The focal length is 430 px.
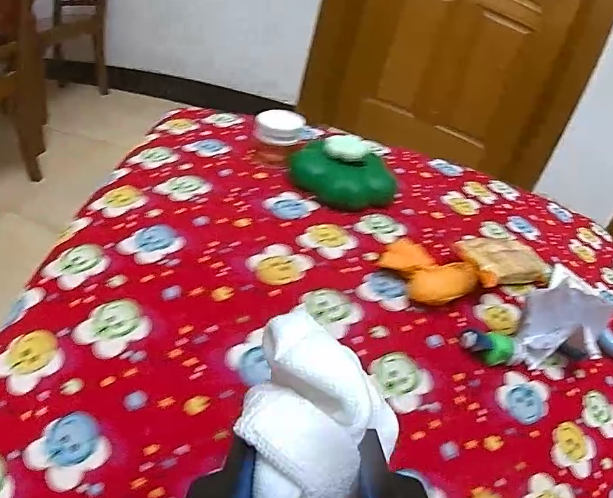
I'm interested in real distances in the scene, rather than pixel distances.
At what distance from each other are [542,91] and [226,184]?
1.600 meters

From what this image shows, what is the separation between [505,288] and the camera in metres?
0.313

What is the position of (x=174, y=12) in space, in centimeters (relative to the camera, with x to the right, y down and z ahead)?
(-55.6, -104.7, 160.6)

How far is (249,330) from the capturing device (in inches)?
9.24

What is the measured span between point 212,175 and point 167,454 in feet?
0.784

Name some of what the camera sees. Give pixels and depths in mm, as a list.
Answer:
- snack packet [503,259]: 300 mm
- white-capped jar [279,130]: 363 mm
- red smiley tablecloth [121,400]: 184 mm
- orange soft toy [430,277]: 269 mm
- green lidded dish [342,175]: 350 mm
- crumpled white tissue [311,386]: 99 mm

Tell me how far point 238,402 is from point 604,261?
43.4cm

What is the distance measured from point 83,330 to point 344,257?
177mm

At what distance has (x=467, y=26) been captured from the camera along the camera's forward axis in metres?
1.455

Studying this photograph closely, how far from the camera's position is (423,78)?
1642 millimetres

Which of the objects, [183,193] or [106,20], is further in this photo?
[106,20]

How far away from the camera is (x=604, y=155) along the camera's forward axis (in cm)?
130.5

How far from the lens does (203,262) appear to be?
0.268 meters

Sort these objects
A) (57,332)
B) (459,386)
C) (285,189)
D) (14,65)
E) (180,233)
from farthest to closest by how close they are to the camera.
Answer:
(14,65)
(285,189)
(180,233)
(459,386)
(57,332)

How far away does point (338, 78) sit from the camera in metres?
1.727

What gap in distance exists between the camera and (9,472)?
0.141 metres

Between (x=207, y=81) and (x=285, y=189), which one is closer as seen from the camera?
(x=285, y=189)

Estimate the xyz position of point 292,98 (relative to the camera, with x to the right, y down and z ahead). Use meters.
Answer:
(-0.059, -0.618, 1.690)
